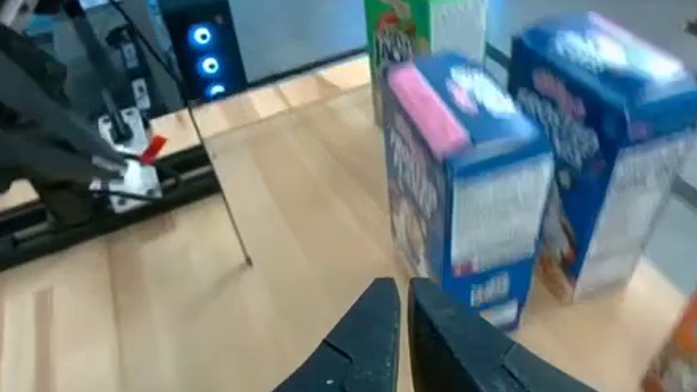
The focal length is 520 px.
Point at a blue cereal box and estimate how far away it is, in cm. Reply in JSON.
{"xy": [613, 96], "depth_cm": 18.8}
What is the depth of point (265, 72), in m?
2.365
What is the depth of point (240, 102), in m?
0.681
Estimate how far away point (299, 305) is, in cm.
28.4
